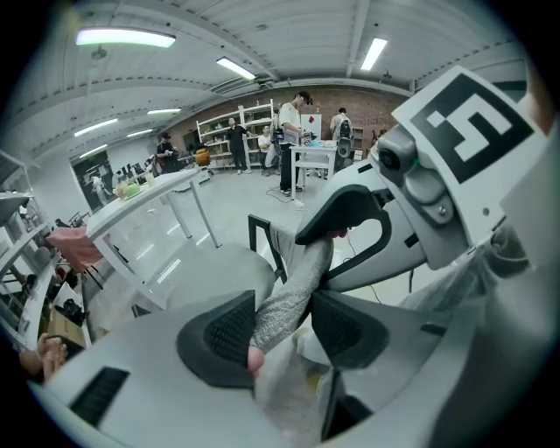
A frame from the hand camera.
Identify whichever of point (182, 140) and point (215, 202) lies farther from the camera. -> point (182, 140)
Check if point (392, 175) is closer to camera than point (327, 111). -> yes
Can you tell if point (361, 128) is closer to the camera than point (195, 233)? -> no
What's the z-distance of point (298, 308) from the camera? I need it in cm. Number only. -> 10
